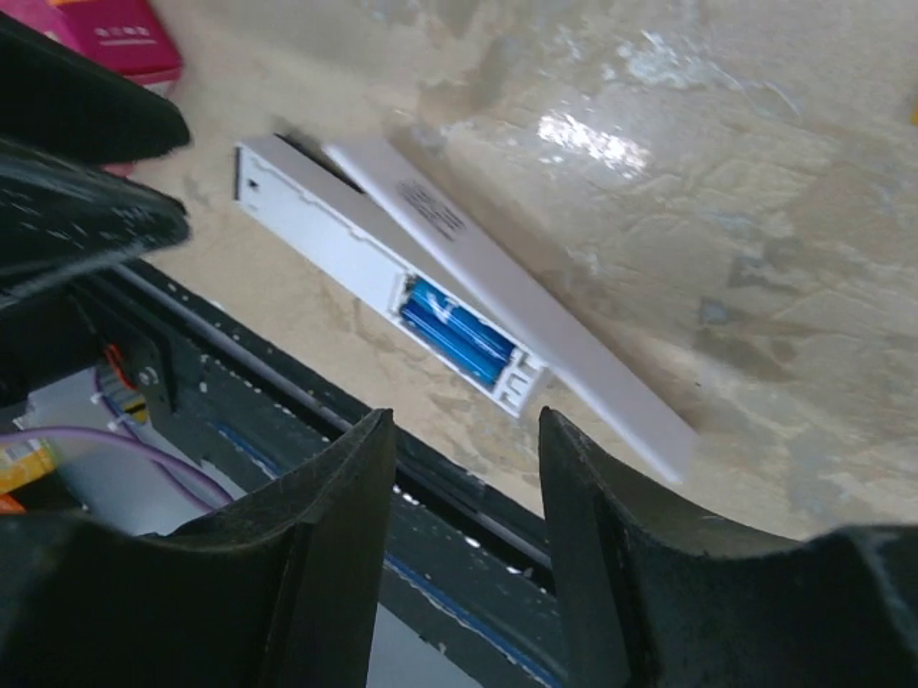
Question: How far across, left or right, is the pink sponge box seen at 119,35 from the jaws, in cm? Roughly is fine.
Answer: 15 to the left

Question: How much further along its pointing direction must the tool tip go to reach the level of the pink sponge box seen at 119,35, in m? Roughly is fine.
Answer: 0.17

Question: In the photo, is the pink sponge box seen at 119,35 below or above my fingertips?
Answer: above

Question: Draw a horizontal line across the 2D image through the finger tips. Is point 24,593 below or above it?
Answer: below

